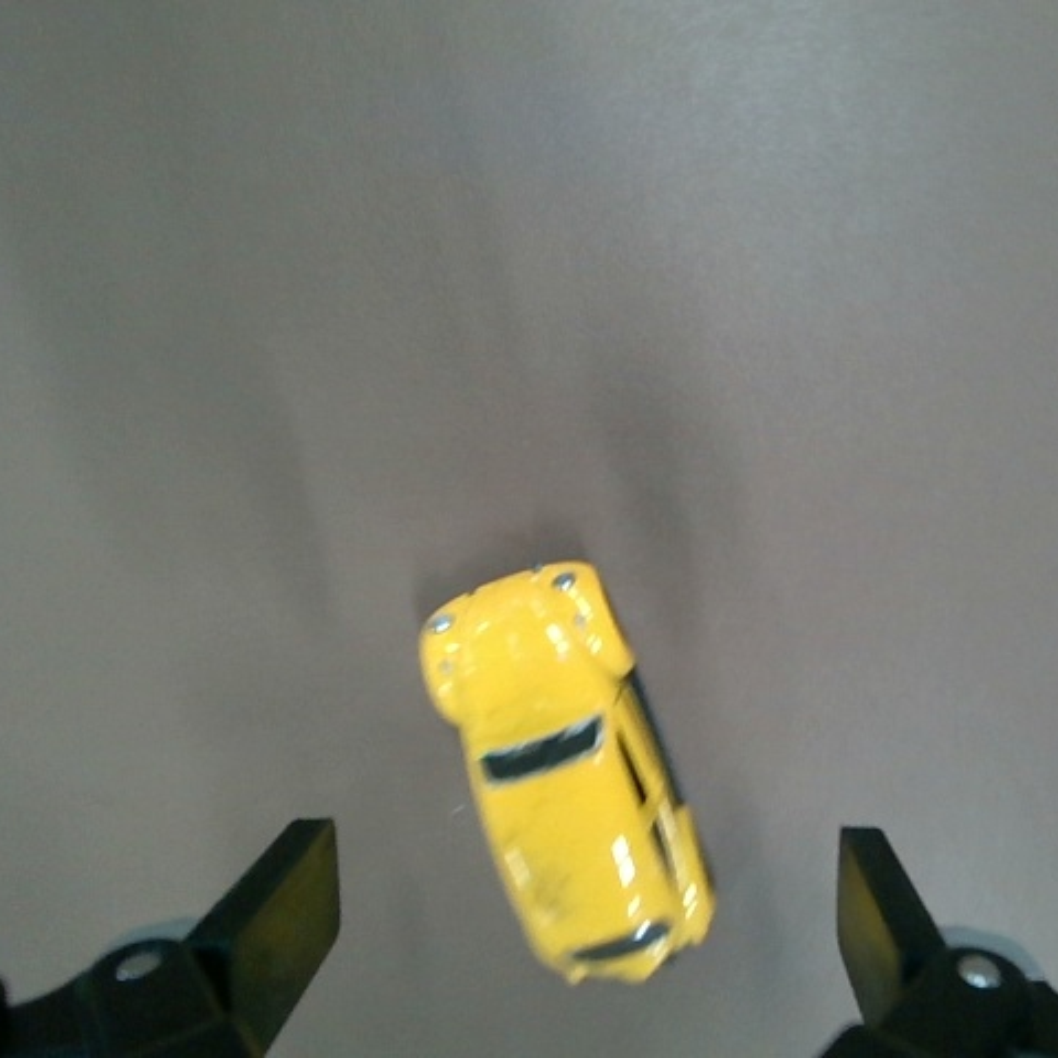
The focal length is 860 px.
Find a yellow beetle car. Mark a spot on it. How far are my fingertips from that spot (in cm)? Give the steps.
Where the fingertips would meet: at (595, 843), depth ~ 16.4 cm
Yellow beetle car: at (525, 655), depth ~ 19.0 cm
Ahead = object depth - fingertip depth = 19.0 - 16.4 = 2.6 cm
Right of the fingertips ~ -1.7 cm
Down from the fingertips ~ -3.2 cm
Straight-line distance = sqrt(ahead**2 + right**2 + down**2) = sqrt(2.6**2 + (-1.7)**2 + (-3.2)**2) = 4.5 cm
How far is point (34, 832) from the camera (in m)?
0.22
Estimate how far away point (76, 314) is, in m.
0.21
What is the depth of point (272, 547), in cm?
21.6
